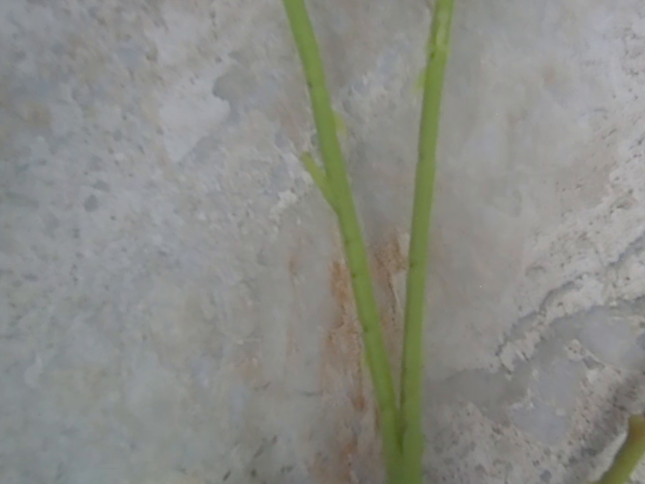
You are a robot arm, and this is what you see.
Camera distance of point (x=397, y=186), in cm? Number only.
11.1
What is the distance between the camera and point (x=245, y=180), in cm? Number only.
11.1
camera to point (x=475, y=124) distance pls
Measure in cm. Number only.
11.5
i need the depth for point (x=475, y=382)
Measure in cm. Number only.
10.2
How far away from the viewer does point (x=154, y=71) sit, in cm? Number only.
11.6
